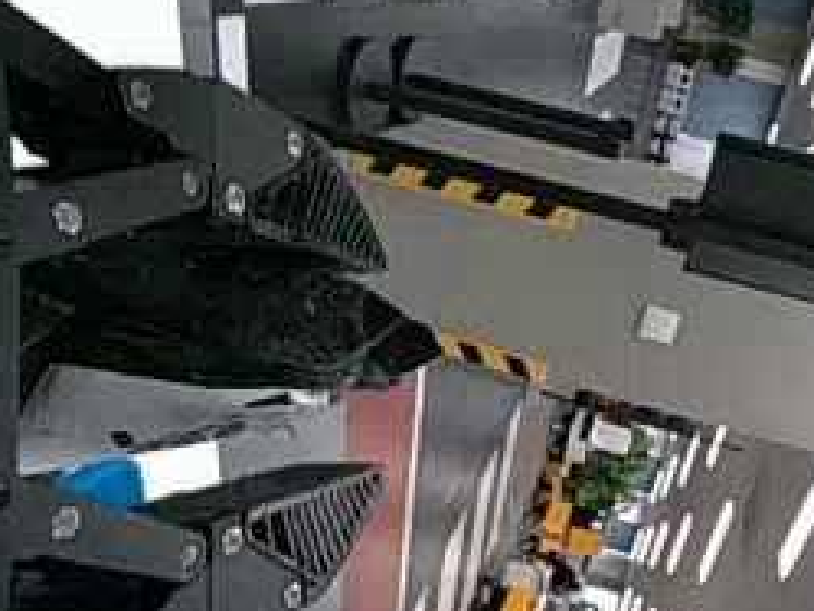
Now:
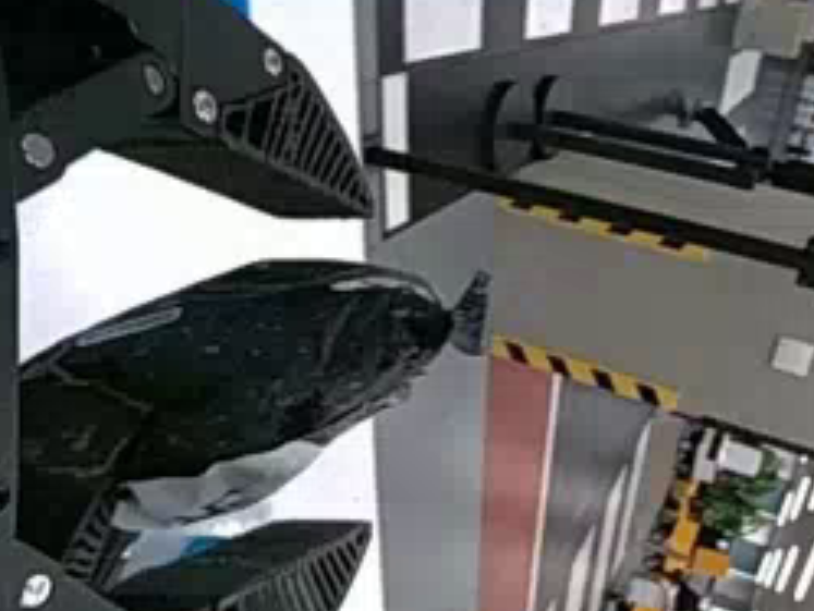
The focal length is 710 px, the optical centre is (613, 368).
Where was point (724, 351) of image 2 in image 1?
[592, 321]
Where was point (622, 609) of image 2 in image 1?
[498, 593]
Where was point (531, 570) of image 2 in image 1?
[400, 557]
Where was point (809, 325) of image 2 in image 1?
[673, 292]
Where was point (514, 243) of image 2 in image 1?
[373, 210]
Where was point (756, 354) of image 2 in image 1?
[624, 325]
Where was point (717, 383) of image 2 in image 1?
[587, 355]
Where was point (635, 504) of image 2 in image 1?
[507, 490]
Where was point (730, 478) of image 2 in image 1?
[602, 458]
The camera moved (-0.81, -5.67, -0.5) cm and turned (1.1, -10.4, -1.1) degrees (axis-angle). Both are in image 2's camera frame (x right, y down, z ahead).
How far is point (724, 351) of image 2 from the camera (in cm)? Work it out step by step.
In image 1: (592, 321)
Lens distortion: small
With the camera's turn undone = (592, 321) rotated by (-1.1, 10.4, 1.1) degrees = (722, 335)
Disparity in y = 335 - 351 = -16 px
Pixels from centre = 335 - 368 = -33 px
Depth = (focal length · move down - pixels from centre · move ahead) / disparity = (710 · (-5.67) - (-33) · (-0.5)) / (-16) = (-4025.7 - 16.5) / (-16) = -4042.2 / (-16) = 252.6 cm
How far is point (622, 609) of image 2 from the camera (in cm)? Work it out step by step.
In image 1: (498, 593)
Lens distortion: small
With the camera's turn undone = (498, 593) rotated by (-1.1, 10.4, 1.1) degrees = (623, 604)
Disparity in y = 604 - 609 = -5 px, too small to triangulate
Depth by eye ≈ 865.3 cm
